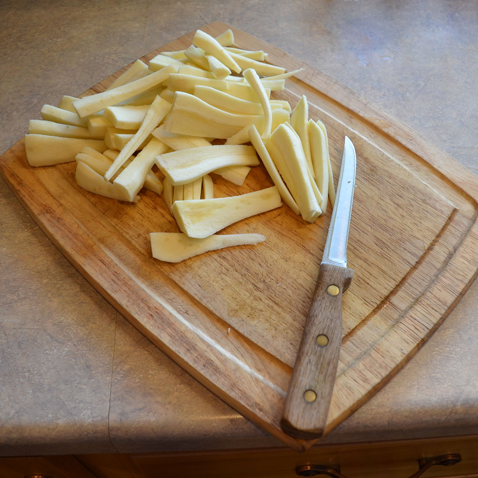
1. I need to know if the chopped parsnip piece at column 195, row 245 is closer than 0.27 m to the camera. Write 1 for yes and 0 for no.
0
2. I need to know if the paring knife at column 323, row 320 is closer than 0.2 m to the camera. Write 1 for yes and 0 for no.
0
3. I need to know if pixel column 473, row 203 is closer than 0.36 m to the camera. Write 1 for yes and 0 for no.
0
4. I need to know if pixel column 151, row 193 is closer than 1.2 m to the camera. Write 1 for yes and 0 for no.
1
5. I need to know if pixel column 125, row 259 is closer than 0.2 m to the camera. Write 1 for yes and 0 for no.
0
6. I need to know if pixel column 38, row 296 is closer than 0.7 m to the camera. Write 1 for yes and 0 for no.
1
